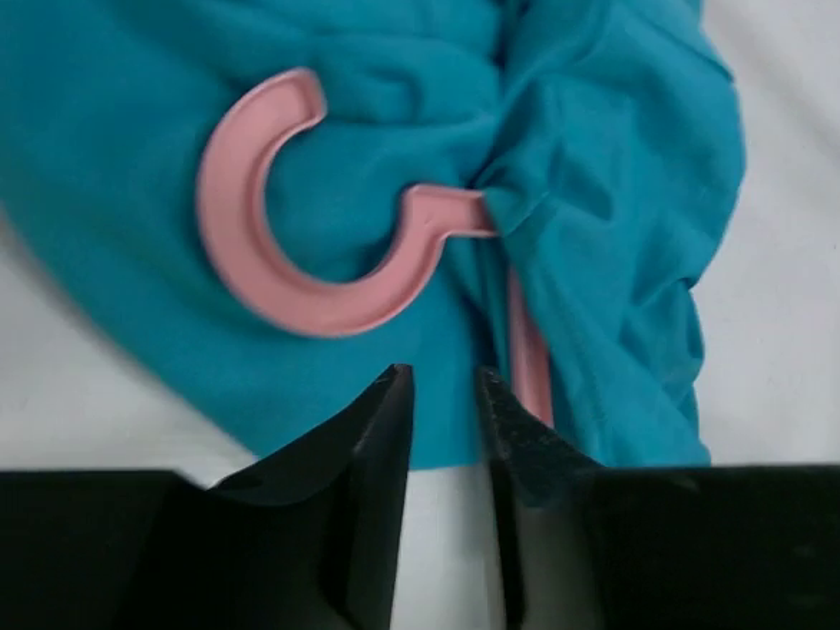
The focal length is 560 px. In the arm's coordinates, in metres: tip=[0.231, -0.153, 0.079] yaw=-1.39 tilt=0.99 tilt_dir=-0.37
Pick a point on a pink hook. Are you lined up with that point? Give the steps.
Pink hook: at (307, 305)
Going straight down, the gripper lands at: (340, 349)
Offset right in the picture ≈ -0.016 m
Offset up in the picture ≈ 0.017 m
Picture right, in the arm's axes = (cos(yaw), sin(yaw)) = (cos(-1.39), sin(-1.39)) = (0.180, -0.984)
Picture up, in the arm's axes = (-sin(yaw), cos(yaw)) = (0.984, 0.180)
Move = offset right × picture right + offset up × picture up = -0.016 × (0.180, -0.984) + 0.017 × (0.984, 0.180) = (0.014, 0.019) m
Target = tip + move = (0.231, -0.153) + (0.014, 0.019) = (0.245, -0.134) m
Distance to move = √(0.014² + 0.019²) = 0.024 m
Lined up (within 0.02 m)? 0.024 ≥ 0.02, so no
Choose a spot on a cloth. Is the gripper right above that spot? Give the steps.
Cloth: at (559, 88)
Going straight down, the gripper lands at: (340, 349)
Offset right in the picture ≈ 0.082 m
Offset up in the picture ≈ 0.097 m
Picture right, in the arm's axes = (cos(yaw), sin(yaw)) = (cos(-1.39), sin(-1.39)) = (0.180, -0.984)
Picture up, in the arm's axes = (-sin(yaw), cos(yaw)) = (0.984, 0.180)
Move = offset right × picture right + offset up × picture up = 0.082 × (0.180, -0.984) + 0.097 × (0.984, 0.180) = (0.110, -0.063) m
Target = tip + move = (0.231, -0.153) + (0.110, -0.063) = (0.341, -0.216) m
Distance to move = √(0.110² + (-0.063)²) = 0.127 m
Lined up (within 0.02 m)? 0.127 ≥ 0.02, so no
